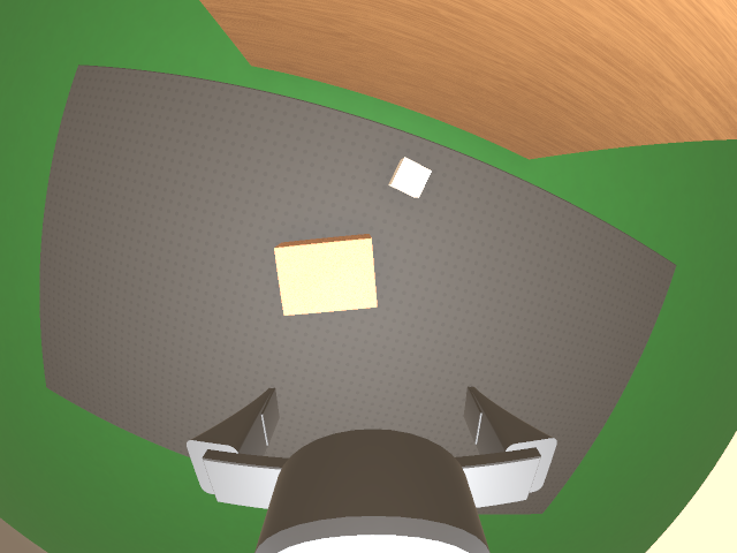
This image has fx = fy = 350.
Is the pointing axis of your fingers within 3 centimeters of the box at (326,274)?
nope

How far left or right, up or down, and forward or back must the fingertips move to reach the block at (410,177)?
5.0 centimeters to the right, 12.2 centimeters up and 30.8 centimeters forward to get there.

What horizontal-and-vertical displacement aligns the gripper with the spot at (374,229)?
The offset is 0.6 centimeters to the right and 5.2 centimeters up.

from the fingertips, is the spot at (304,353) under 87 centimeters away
yep

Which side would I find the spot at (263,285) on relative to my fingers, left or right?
I'd say left.

